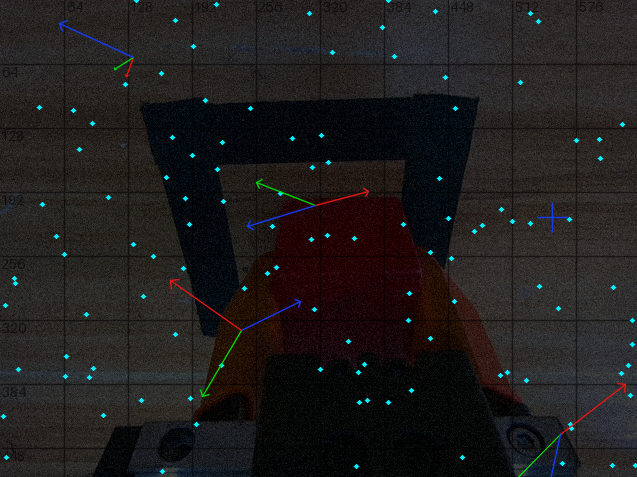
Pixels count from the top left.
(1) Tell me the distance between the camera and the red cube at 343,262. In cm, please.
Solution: Roughly 11 cm
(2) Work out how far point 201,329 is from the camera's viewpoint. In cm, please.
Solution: Roughly 18 cm
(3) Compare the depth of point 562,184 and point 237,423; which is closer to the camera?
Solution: Point 237,423
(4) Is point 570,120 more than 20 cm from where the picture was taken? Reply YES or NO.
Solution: NO
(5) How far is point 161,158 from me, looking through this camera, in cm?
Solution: Roughly 13 cm
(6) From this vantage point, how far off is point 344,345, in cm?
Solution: Roughly 12 cm
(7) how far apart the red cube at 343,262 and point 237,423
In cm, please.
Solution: Roughly 5 cm
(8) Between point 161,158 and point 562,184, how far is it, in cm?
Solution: Roughly 14 cm
